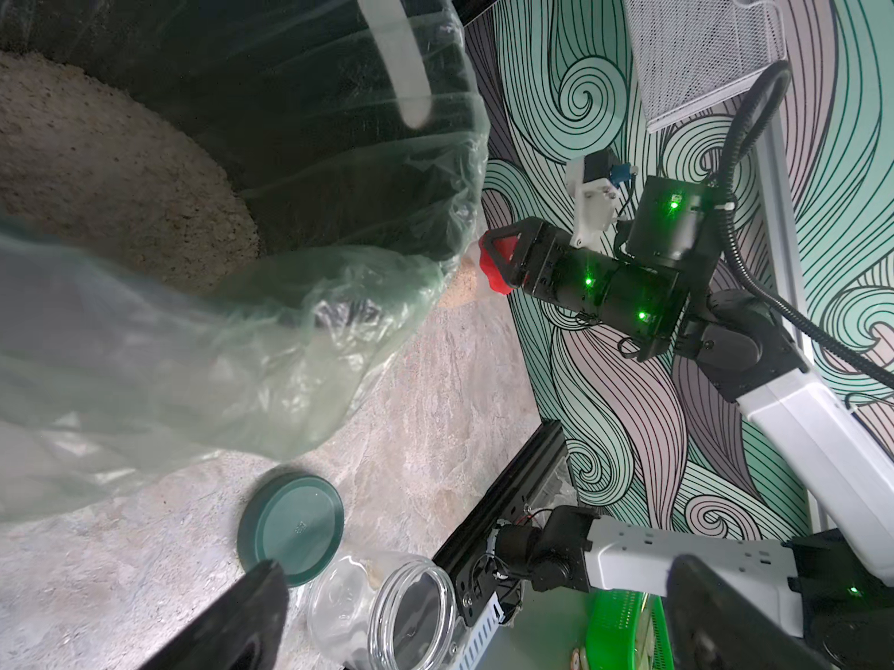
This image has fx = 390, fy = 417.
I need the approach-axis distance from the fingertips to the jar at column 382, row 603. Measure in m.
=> 0.117
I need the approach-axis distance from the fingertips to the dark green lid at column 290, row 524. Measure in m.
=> 0.157
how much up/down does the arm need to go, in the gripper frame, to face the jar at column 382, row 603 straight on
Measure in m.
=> down 0.202
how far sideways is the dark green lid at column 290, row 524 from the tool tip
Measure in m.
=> left 0.150
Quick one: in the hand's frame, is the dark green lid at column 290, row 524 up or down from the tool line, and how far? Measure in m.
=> down 0.170
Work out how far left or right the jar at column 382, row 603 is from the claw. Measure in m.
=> left 0.071
